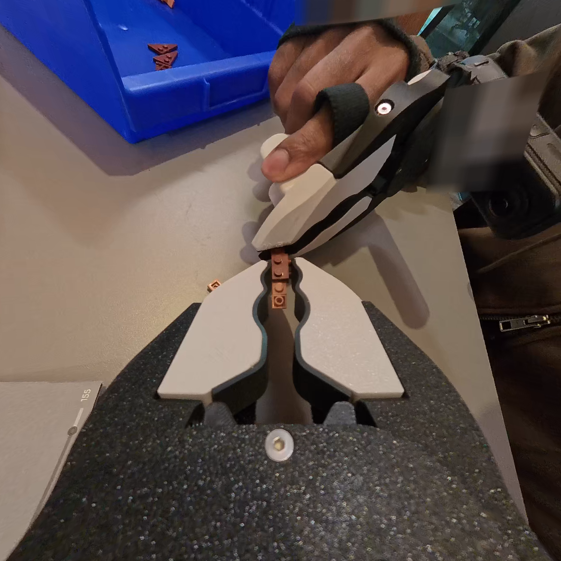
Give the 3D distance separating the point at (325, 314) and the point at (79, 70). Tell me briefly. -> approx 0.225 m
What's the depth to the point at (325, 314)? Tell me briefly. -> It's 0.088 m away.
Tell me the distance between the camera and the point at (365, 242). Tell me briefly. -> 0.236 m or so.
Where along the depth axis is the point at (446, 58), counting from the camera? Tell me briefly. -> Looks like 0.153 m.
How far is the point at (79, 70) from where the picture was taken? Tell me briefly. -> It's 0.161 m away.
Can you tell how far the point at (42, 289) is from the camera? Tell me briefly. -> 0.133 m.
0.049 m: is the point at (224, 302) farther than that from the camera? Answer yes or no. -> Yes.
